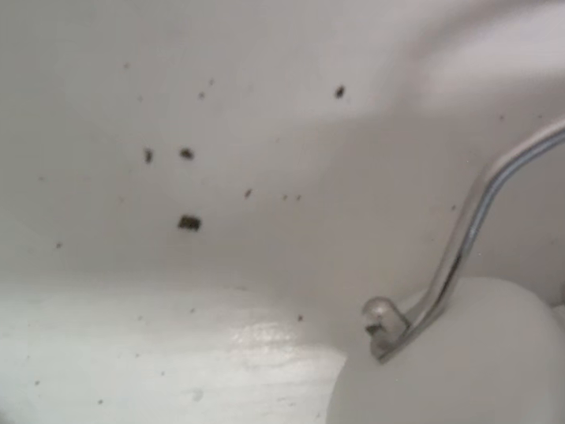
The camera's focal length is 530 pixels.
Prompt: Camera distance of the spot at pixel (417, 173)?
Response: The depth is 0.103 m.

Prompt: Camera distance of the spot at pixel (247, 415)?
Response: The depth is 0.124 m.

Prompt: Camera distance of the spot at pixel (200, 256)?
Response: The depth is 0.110 m.

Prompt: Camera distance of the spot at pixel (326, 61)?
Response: The depth is 0.097 m.

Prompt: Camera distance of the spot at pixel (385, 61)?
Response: The depth is 0.097 m.

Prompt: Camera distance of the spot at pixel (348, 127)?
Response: The depth is 0.101 m.

